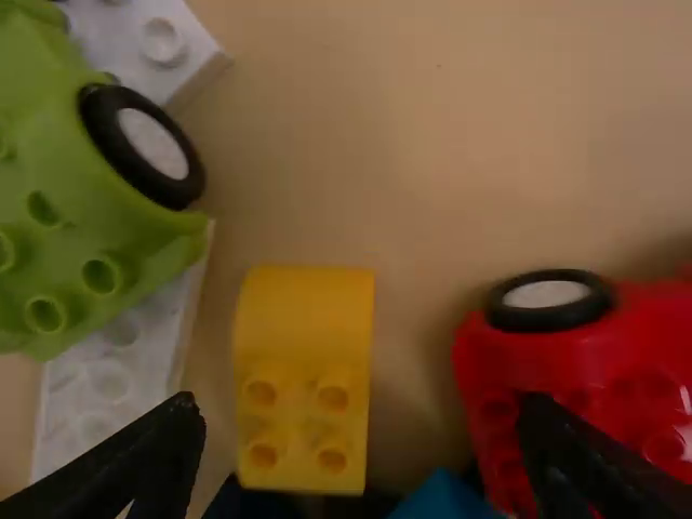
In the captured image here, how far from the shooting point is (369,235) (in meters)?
0.108

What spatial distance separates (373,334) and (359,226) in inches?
1.18

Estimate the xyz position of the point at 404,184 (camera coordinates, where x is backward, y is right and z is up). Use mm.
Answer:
(-105, 12, 20)

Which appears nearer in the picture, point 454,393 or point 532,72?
point 532,72

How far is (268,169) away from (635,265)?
0.314ft

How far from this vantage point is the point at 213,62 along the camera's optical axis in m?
0.094

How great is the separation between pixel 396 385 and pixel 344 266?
0.037 meters

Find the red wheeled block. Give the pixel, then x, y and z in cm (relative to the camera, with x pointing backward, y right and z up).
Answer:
[584,378], at (-8.6, 4.7, -2.4)

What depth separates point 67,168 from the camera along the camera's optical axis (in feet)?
0.232

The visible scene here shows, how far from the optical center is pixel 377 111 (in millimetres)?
101

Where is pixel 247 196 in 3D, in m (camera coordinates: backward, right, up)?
(-0.108, -0.028, 0.017)

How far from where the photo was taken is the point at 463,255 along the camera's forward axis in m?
0.108

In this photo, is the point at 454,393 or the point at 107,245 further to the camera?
the point at 454,393

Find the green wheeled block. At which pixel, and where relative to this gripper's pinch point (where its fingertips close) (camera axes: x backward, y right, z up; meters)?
(97,204), offset (0.021, -0.046, 0.045)

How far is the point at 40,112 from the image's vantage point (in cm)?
7.1

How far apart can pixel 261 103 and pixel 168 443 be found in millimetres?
77

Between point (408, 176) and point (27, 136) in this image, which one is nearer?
point (27, 136)

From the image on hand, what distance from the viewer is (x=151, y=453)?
73mm

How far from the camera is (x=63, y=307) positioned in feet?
0.283
